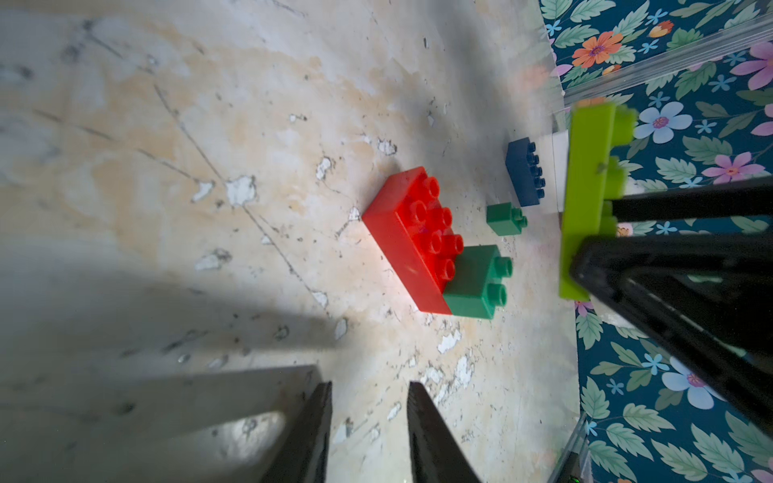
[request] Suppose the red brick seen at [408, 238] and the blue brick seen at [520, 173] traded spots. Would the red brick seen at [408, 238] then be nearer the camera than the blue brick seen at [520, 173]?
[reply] no
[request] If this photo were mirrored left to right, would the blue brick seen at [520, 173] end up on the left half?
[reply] yes
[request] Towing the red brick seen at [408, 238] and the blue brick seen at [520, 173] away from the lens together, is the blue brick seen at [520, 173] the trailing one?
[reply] no
